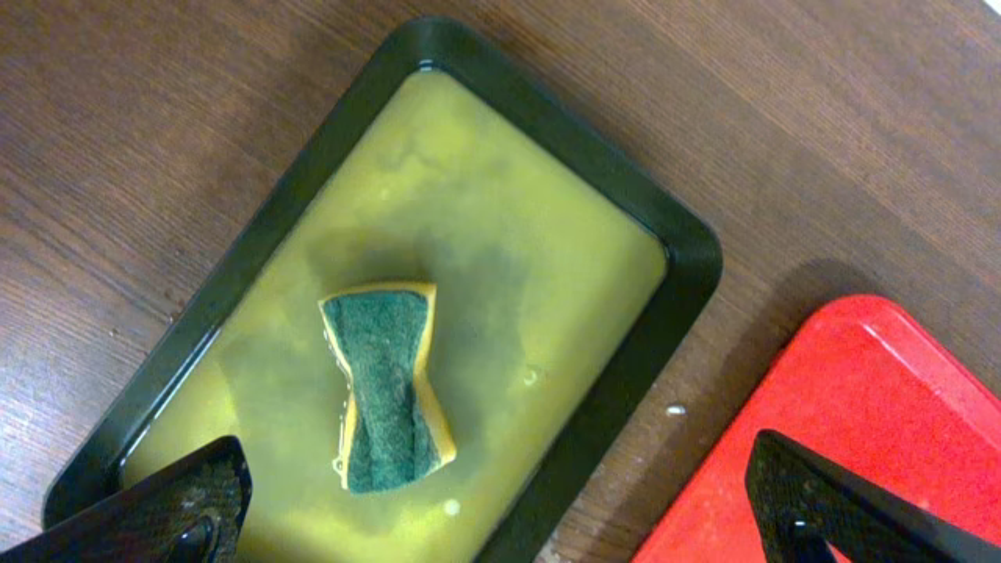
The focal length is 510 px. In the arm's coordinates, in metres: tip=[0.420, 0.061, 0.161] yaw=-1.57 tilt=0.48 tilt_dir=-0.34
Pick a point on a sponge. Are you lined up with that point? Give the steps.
Sponge: at (398, 444)
Spot straight below the gripper: (441, 345)
Gap right in the picture ≈ -0.021 m
Gap up in the picture ≈ -0.041 m
Picture right, in the arm's axes = (cos(yaw), sin(yaw)) = (cos(-1.57), sin(-1.57)) = (0.001, -1.000)
Picture up, in the arm's axes = (-sin(yaw), cos(yaw)) = (1.000, 0.001)
Move = gap right · picture right + gap up · picture up = -0.021 · (0.001, -1.000) + (-0.041) · (1.000, 0.001) = (-0.041, 0.021) m
New position = tip + move = (0.420, 0.061) + (-0.041, 0.021) = (0.379, 0.082) m
Distance to move = √((-0.041)² + 0.021²) = 0.046 m
Lined up (within 0.02 m)? 0.046 ≥ 0.02, so no
